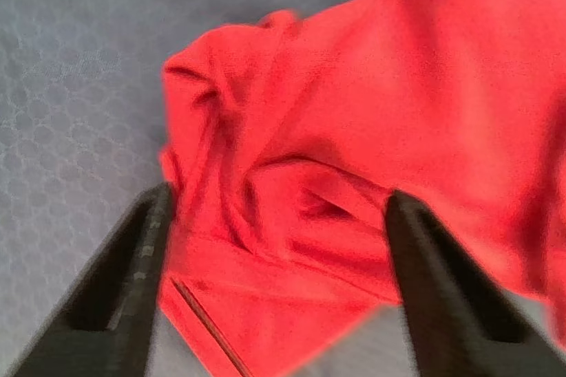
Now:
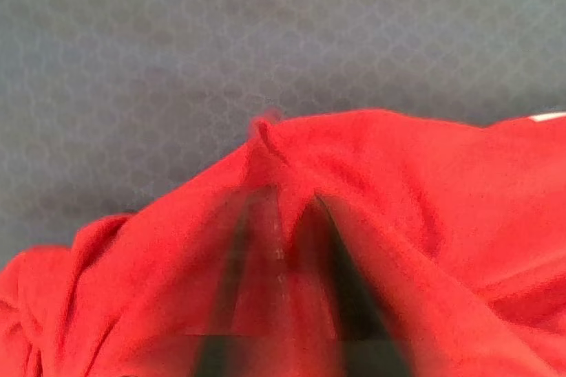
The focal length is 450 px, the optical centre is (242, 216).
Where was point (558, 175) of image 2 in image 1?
out of view
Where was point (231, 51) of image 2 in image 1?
out of view
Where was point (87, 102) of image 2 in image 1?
out of view
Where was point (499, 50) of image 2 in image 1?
out of view
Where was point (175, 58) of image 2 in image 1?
out of view
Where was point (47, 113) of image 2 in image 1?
out of view
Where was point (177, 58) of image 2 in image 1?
out of view
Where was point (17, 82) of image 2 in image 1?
out of view
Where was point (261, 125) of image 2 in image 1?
out of view
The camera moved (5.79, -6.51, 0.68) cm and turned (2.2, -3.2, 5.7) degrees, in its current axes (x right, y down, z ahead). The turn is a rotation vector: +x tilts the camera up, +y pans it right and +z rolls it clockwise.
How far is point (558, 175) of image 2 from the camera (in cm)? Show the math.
Same point in image 1: out of view, so can't triangulate
Depth by eye ~ 14.1 cm
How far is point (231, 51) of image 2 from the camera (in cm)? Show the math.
Same point in image 1: out of view, so can't triangulate
Depth by eye ~ 15.0 cm
